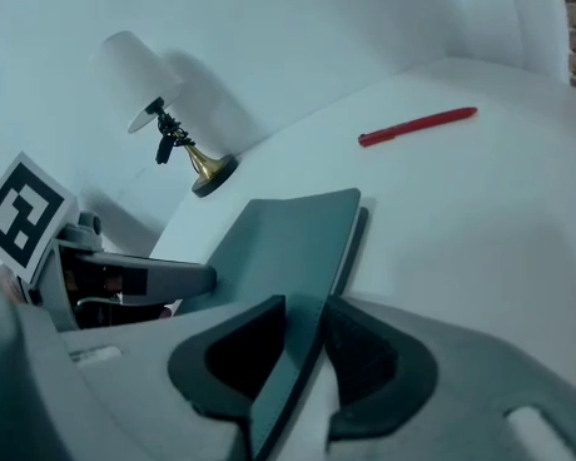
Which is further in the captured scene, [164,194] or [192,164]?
[164,194]

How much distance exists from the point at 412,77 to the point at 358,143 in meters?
0.254

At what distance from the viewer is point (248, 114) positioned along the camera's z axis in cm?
40.5

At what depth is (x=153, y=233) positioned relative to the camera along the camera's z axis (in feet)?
2.513

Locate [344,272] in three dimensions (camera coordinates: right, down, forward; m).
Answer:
(0.039, 0.030, 0.129)

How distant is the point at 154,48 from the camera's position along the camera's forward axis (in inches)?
10.80

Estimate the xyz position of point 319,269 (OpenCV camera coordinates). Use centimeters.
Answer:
(2.2, 2.7, 12.9)

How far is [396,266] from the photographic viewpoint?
0.111m

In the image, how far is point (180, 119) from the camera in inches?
16.24

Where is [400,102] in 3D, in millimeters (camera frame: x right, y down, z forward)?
(175, -197, 222)

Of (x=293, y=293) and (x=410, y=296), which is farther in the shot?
(x=293, y=293)

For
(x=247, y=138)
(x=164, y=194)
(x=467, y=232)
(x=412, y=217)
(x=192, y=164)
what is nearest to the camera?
(x=467, y=232)

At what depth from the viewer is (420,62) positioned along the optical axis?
0.891 ft

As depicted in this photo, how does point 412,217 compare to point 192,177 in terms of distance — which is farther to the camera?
point 192,177

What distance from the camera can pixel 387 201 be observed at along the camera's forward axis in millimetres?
142

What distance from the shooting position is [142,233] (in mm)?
773

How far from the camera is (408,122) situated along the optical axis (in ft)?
0.550

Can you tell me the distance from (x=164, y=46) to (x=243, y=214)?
0.470 meters

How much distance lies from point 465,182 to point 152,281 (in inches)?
9.63

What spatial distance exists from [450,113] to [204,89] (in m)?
0.490

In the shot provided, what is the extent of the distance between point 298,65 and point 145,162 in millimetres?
538

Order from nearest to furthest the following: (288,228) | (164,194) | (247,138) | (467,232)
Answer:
(467,232) → (288,228) → (247,138) → (164,194)

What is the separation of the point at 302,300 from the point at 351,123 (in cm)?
26.8
